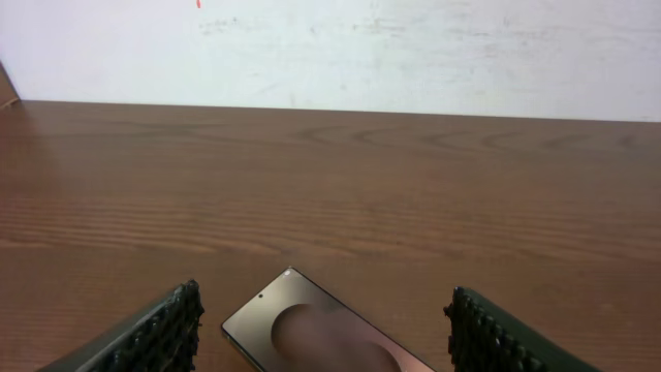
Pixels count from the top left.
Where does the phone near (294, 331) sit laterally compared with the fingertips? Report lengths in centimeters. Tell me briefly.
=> Something like 2.8 cm left.
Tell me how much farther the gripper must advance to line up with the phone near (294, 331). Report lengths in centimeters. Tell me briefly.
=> The phone near (294, 331) is 10.5 cm ahead.
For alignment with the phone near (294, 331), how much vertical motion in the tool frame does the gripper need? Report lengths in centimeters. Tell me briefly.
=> Jog 13.3 cm down.
